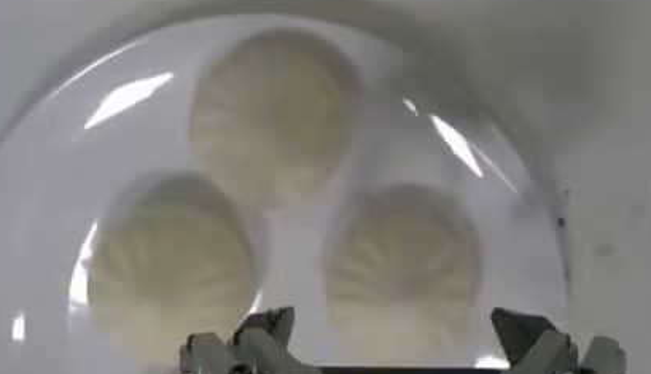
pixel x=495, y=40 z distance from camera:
11.1 in
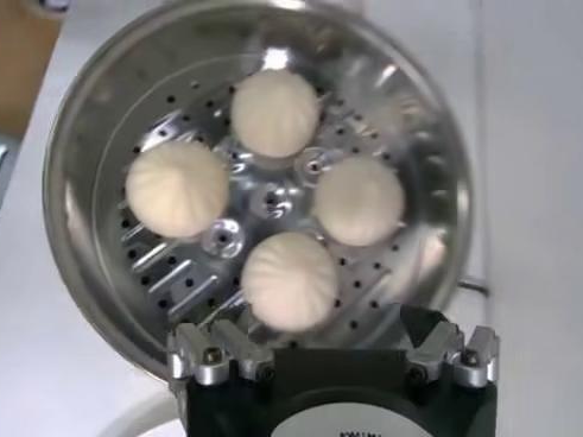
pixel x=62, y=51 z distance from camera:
19.9 in
